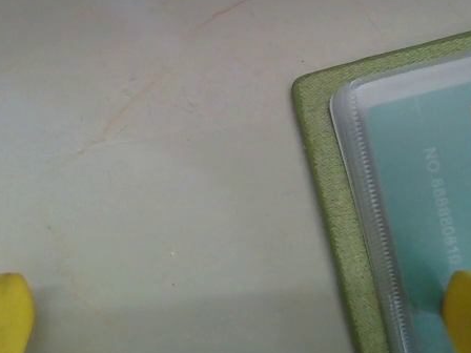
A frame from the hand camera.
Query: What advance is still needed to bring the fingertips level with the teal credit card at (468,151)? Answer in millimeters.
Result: about 16 millimeters
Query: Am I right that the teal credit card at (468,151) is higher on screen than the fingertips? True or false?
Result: true
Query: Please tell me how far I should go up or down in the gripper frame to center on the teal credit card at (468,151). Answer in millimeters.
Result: up by 28 millimeters
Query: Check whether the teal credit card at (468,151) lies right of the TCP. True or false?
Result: true
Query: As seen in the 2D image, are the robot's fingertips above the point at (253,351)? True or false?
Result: true
